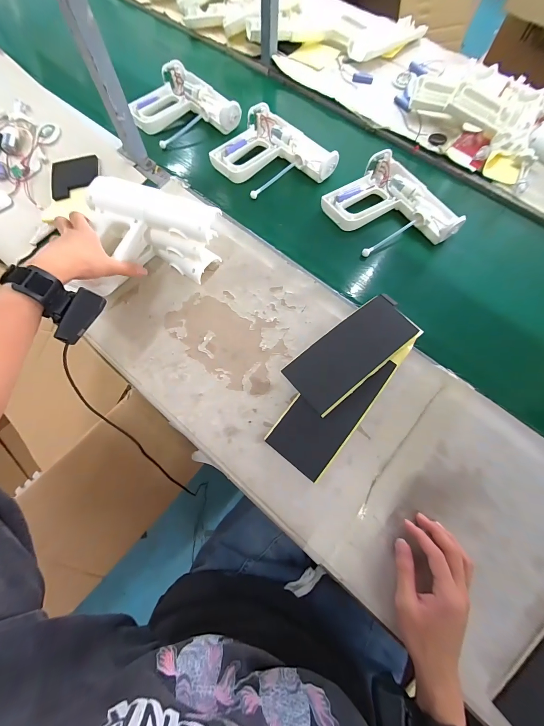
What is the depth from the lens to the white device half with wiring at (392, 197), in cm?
53.1
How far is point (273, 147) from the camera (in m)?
0.556
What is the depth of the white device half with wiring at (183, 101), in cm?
62.8
